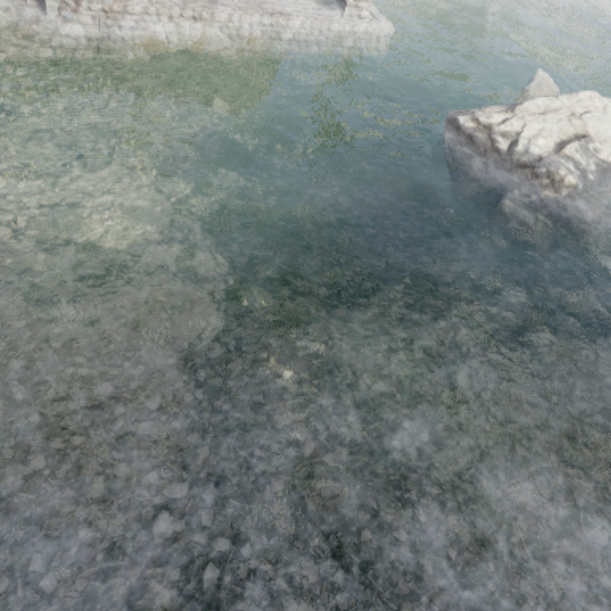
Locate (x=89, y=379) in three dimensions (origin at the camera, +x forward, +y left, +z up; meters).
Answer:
(7.31, 2.83, -0.93)

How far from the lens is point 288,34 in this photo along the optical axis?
1314 centimetres

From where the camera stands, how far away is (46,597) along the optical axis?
5.76 metres

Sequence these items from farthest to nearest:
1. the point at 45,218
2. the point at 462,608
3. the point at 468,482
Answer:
the point at 45,218 → the point at 468,482 → the point at 462,608

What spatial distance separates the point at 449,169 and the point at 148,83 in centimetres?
733

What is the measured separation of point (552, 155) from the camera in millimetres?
10053

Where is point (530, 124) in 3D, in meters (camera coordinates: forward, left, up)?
(10.66, -5.10, 4.08)

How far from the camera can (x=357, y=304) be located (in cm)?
875

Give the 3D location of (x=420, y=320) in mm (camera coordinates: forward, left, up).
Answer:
(8699, -2009, -230)

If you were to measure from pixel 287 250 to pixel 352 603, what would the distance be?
5.47m

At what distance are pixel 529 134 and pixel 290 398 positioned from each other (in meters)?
7.77

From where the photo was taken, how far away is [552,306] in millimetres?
9382

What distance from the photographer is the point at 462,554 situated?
636cm

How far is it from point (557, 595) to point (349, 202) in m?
7.20

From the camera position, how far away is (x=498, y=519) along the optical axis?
668 centimetres

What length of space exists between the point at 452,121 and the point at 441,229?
8.45 ft

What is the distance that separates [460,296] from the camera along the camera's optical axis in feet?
30.2

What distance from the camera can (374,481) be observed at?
6.85 m

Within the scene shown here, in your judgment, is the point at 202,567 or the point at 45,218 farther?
the point at 45,218

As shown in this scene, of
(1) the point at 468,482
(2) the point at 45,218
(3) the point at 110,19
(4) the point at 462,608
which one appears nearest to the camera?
(4) the point at 462,608

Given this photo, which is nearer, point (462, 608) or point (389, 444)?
point (462, 608)

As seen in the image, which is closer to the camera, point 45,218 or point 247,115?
point 45,218

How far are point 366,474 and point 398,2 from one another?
16120 mm
